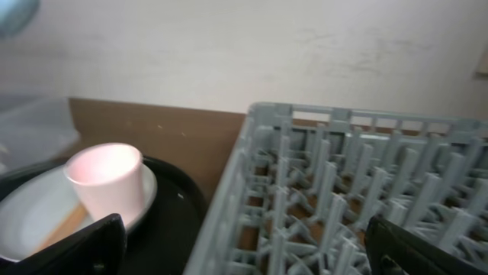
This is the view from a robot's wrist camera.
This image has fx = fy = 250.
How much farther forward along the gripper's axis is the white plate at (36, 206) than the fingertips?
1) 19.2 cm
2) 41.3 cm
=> 1
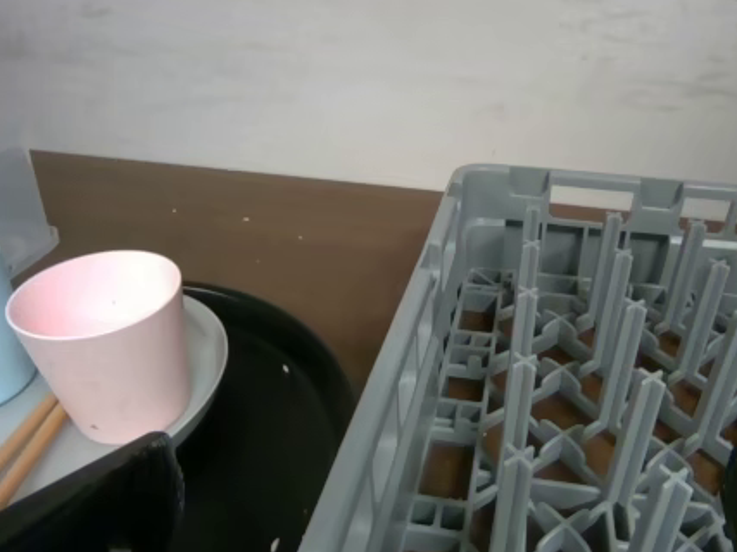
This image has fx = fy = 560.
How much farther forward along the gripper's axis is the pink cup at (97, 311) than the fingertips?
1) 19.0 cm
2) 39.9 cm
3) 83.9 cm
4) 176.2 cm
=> 1
